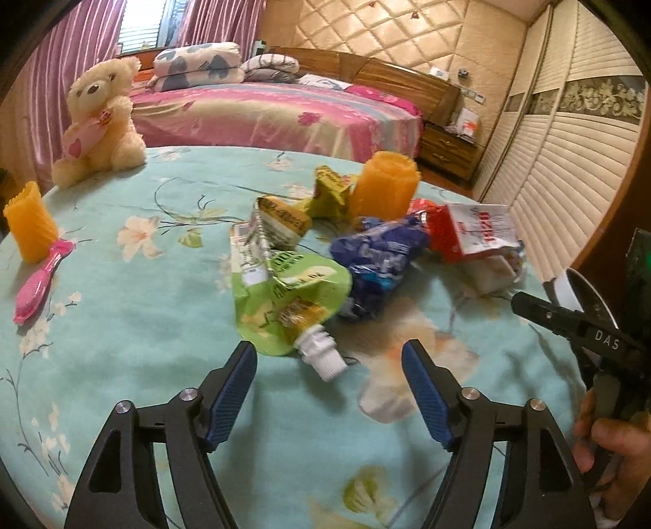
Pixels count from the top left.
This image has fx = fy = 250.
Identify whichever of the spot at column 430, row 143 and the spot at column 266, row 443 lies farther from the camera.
the spot at column 430, row 143
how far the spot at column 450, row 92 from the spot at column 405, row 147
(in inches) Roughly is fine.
31 inches
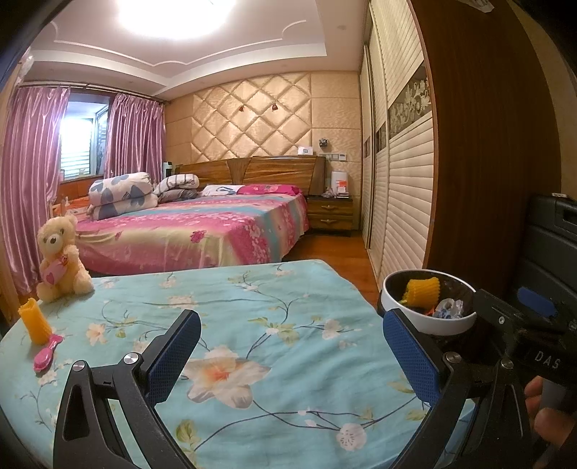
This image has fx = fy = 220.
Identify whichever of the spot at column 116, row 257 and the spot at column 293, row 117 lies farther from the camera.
the spot at column 293, row 117
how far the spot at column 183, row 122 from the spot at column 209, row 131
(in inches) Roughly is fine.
22 inches
